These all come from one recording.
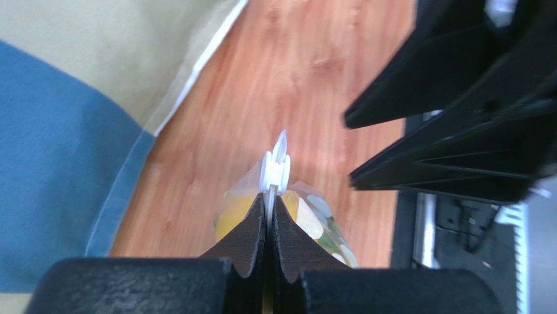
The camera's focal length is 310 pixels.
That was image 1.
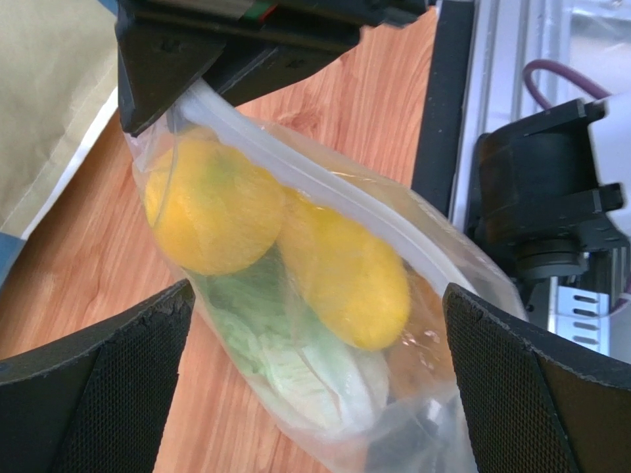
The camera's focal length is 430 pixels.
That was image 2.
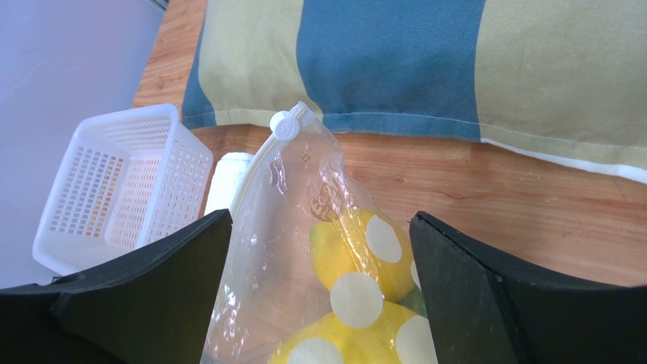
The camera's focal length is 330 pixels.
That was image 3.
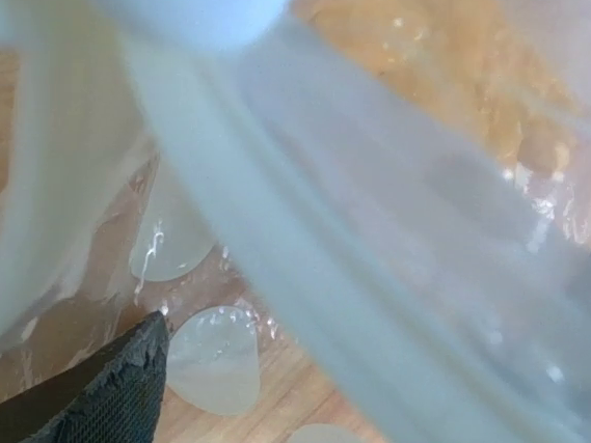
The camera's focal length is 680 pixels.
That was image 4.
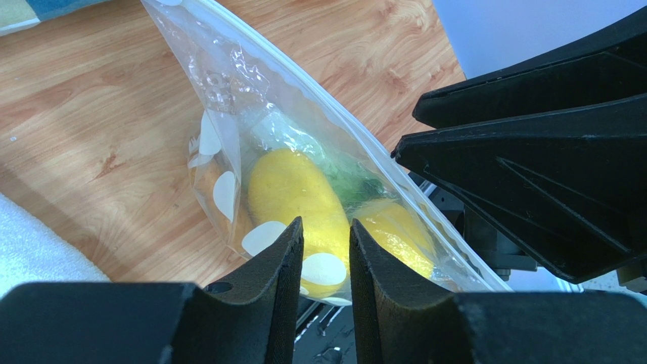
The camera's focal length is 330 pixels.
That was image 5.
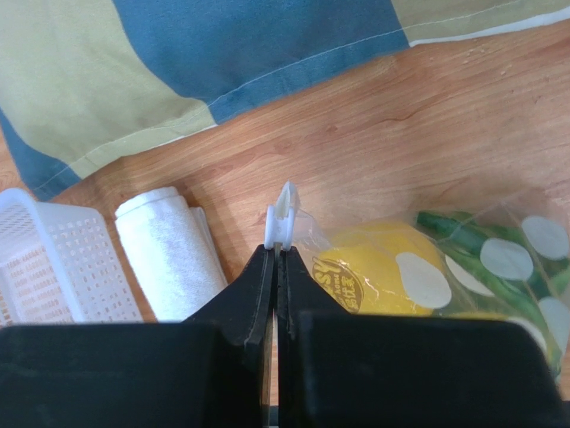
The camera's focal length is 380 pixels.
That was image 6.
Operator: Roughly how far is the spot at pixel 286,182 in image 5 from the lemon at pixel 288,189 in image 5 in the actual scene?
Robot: approx. 0.4 centimetres
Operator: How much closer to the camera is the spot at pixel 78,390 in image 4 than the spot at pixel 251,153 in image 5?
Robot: 8.2 centimetres
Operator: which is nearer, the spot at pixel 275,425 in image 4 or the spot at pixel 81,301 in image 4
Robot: the spot at pixel 81,301 in image 4
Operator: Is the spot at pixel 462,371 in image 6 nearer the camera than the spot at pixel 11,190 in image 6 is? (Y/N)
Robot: Y
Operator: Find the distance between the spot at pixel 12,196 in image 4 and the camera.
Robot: approx. 12.5 centimetres
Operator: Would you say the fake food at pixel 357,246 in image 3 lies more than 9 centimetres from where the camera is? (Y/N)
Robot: Y
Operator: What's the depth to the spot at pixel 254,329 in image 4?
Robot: approx. 17.0 centimetres
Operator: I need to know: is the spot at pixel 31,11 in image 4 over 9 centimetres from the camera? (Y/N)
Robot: Y
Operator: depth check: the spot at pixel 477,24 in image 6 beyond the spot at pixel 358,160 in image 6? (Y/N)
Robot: N
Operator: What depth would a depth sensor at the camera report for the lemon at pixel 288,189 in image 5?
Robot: approx. 18.7 centimetres
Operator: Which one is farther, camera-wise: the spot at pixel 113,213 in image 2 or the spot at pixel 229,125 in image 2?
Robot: the spot at pixel 113,213 in image 2
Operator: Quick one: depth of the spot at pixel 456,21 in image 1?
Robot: approx. 15.3 centimetres
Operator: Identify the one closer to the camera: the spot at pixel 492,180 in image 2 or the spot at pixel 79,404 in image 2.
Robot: the spot at pixel 79,404 in image 2
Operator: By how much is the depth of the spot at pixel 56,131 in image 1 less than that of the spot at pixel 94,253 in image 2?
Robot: 14.5 centimetres
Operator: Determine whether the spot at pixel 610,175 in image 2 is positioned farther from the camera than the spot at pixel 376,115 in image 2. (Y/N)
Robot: N
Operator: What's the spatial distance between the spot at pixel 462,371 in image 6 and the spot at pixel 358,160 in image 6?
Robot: approx. 31.1 centimetres
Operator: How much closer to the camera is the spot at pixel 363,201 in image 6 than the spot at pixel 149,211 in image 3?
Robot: 7.1 centimetres
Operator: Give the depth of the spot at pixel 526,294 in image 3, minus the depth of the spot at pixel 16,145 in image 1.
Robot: -15.8 centimetres
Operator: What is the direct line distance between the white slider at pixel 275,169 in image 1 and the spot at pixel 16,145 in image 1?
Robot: approx. 21.4 centimetres
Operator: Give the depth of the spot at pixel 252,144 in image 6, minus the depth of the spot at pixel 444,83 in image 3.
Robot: 13.8 centimetres
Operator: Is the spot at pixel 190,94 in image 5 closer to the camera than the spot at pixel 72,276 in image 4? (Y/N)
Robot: N
